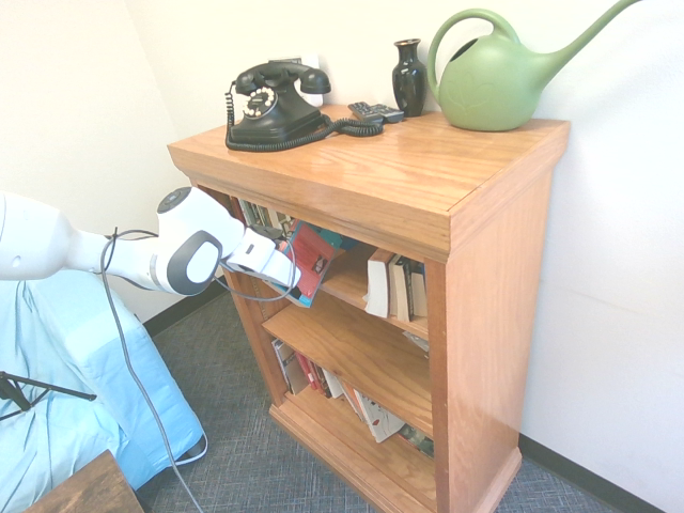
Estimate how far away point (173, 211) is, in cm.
66.7
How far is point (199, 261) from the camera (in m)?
0.676
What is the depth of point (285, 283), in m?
0.776
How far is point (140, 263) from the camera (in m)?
0.702
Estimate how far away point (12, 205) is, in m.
0.485
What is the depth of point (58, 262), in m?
0.535
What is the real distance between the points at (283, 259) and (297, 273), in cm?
4.2
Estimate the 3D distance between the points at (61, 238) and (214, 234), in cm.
23.0
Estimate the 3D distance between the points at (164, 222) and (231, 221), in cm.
11.3
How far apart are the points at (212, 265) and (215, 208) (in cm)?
9.7
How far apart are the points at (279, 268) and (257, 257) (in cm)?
4.7
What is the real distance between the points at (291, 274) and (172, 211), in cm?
23.4
